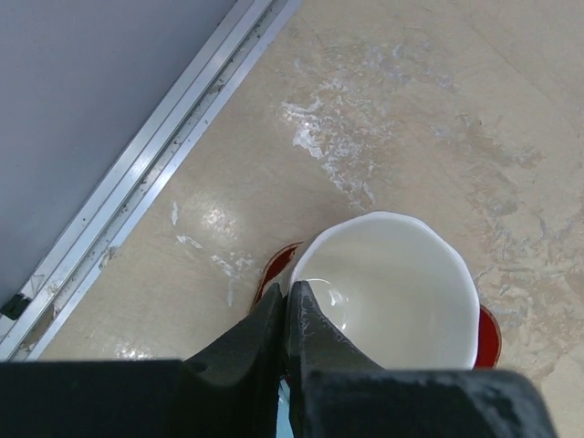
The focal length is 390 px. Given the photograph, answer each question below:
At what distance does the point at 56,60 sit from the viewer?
0.171 metres

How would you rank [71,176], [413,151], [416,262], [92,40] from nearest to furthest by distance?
[416,262] → [92,40] → [71,176] → [413,151]

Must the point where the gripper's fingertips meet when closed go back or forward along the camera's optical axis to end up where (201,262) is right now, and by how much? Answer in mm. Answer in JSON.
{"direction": "forward", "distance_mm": 112}

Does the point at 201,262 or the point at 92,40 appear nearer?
the point at 92,40

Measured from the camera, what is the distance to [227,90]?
268 mm

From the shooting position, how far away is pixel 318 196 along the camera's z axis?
0.878ft

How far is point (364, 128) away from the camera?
271 mm

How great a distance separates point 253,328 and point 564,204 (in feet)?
0.934

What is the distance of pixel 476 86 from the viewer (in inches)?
10.97

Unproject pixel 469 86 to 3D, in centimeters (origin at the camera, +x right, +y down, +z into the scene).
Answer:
(12.9, -9.6, 27.8)

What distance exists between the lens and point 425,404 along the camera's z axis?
31 millimetres

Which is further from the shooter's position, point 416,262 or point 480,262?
point 480,262

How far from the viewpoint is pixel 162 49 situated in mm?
240

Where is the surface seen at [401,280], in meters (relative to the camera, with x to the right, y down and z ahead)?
(0.047, 0.027, 0.167)

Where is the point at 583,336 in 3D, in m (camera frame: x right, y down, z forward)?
(0.220, 0.088, 0.281)

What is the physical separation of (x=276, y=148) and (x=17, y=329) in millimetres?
218

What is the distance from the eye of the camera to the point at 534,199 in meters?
0.280

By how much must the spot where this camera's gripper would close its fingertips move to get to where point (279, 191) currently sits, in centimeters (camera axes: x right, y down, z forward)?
(-0.8, -4.5, 11.7)

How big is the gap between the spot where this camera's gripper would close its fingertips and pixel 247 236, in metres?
0.120

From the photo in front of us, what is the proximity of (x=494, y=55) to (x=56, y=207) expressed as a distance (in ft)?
1.045

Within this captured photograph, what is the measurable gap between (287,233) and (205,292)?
0.067 metres

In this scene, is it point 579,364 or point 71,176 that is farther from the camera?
point 579,364

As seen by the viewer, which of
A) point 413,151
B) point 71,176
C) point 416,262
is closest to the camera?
point 416,262

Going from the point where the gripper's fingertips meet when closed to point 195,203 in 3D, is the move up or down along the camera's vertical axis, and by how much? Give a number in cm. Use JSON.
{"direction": "up", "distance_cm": 3.6}

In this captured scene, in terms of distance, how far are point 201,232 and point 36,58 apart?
131 mm

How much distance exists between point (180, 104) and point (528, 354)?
1.014 ft

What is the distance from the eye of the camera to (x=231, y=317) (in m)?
0.261
